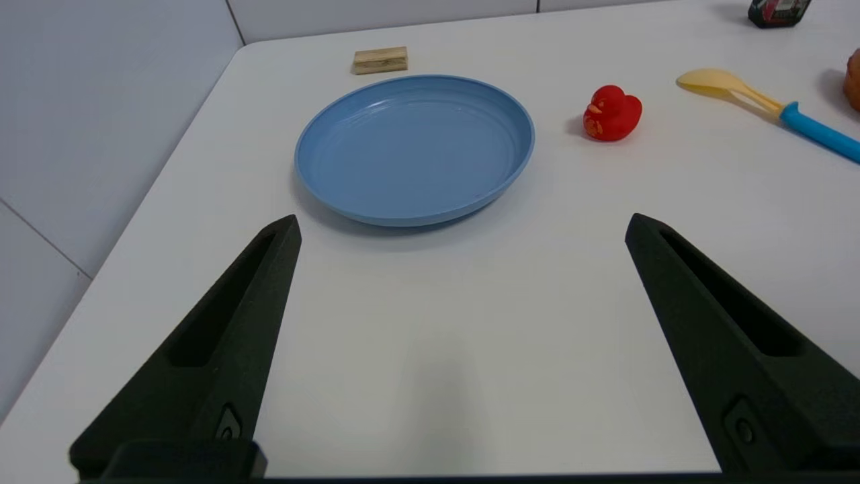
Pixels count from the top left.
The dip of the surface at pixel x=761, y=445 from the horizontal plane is 86 deg.
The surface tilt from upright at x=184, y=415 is 74 deg.
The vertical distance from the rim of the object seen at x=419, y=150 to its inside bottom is 2.1 cm.
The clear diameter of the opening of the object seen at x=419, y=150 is 18.8 cm.
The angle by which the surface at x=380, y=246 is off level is 0 deg.
